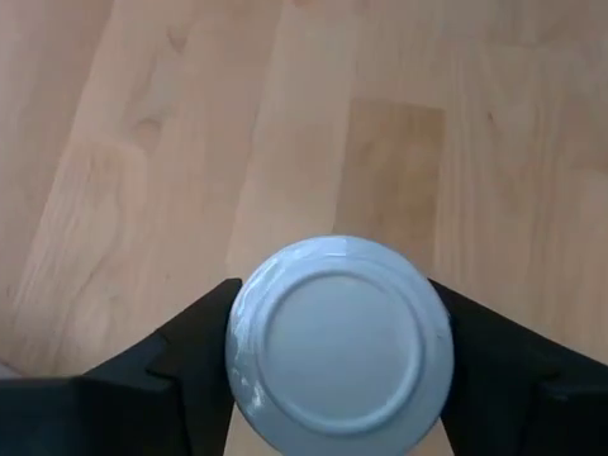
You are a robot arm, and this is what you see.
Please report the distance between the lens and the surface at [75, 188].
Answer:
0.198m.
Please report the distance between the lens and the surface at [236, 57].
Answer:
0.219m.
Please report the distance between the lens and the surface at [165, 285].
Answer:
0.186m.
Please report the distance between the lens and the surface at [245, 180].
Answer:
0.201m.
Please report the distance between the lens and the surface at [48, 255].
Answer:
0.188m.
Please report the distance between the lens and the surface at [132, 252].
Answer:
0.190m.
